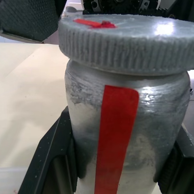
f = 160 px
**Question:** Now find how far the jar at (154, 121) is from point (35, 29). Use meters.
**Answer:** 0.059 m

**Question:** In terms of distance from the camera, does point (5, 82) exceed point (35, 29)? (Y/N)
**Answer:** Y

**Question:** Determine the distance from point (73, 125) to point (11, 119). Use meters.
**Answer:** 0.204 m

